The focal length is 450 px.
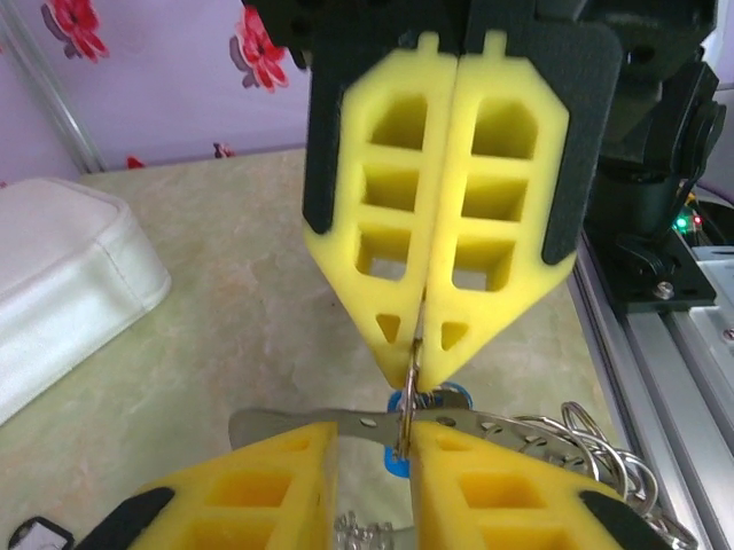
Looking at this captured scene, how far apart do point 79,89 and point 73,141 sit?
0.09 m

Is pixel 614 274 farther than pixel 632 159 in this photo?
Yes

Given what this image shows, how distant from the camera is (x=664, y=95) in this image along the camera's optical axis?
0.954 ft

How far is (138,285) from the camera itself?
0.42 metres

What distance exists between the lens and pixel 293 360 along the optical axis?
358 mm

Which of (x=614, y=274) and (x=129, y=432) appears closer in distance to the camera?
(x=129, y=432)

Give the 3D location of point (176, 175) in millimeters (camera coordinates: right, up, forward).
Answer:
(-294, 152, 689)

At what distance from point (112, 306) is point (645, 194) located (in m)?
0.45

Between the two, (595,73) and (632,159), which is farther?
(632,159)

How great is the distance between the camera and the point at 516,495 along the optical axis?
0.07m

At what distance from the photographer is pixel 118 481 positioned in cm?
30.0

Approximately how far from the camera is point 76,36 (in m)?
0.67

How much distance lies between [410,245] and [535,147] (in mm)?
28

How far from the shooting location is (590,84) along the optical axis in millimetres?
75

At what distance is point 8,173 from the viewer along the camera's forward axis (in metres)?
0.66

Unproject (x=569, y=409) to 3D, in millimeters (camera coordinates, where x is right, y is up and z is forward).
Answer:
(126, -84, 280)

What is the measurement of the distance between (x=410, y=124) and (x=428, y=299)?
0.112 feet
